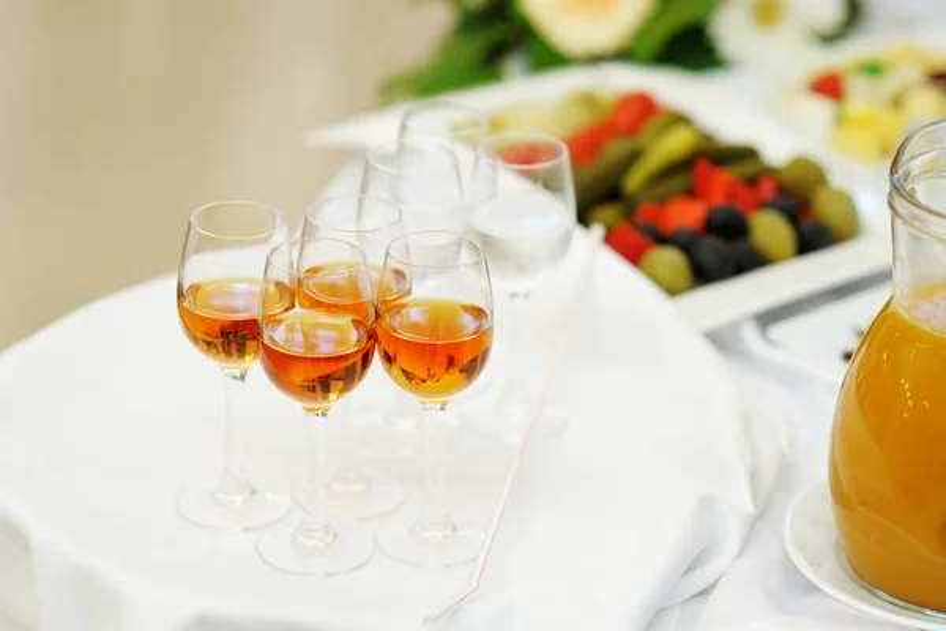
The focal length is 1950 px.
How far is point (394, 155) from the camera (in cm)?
95.7
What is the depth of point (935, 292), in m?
0.793
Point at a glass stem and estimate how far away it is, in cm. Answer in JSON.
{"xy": [232, 450], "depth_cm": 86.4}
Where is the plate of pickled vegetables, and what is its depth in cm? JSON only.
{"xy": [688, 186], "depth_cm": 121.7}
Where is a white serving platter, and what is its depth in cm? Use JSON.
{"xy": [713, 120], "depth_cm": 139.4}
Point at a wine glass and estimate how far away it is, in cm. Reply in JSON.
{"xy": [317, 382], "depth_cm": 81.2}
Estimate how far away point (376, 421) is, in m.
0.924
